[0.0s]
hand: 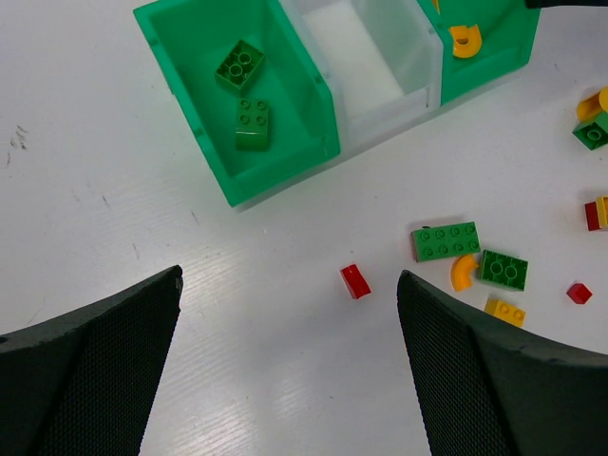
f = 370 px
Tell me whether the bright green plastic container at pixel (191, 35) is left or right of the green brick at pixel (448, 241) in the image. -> Left.
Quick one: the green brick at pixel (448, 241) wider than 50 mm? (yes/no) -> No.
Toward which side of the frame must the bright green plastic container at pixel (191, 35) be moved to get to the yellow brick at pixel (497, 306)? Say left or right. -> Right.
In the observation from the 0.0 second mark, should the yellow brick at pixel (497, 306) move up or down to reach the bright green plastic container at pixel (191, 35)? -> Up.
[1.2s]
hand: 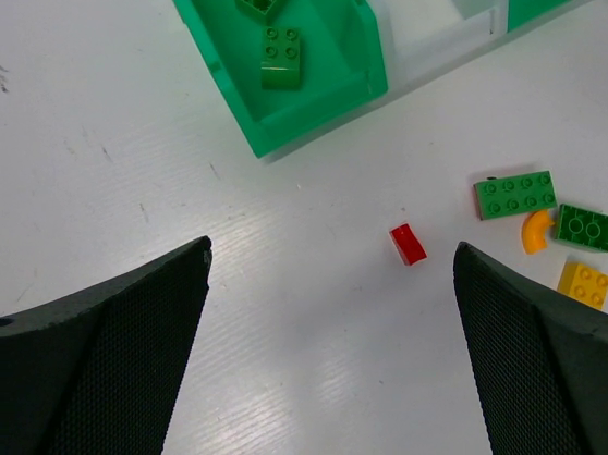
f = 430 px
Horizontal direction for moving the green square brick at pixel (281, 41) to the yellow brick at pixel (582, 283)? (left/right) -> Right.
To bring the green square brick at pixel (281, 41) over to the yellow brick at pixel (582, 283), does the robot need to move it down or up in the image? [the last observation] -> Down.
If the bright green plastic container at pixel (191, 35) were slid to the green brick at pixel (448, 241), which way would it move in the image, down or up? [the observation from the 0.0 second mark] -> Down.
